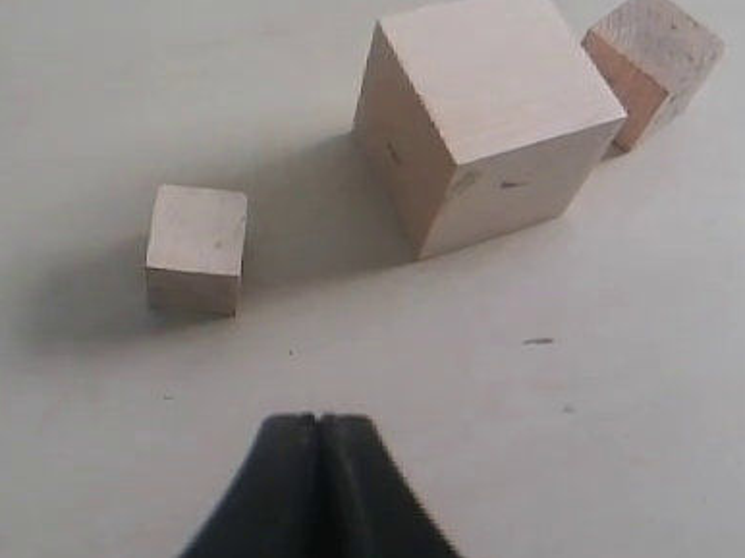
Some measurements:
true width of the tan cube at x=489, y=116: 10.4 cm
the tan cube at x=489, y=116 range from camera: 38.1 cm
